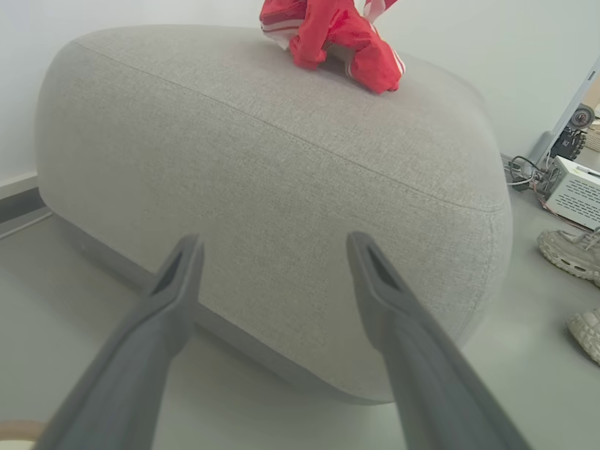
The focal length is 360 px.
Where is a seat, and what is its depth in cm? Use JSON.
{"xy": [267, 157], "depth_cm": 31.9}
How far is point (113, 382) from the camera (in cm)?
6.2
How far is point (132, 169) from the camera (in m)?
0.377
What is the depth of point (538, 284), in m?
0.875
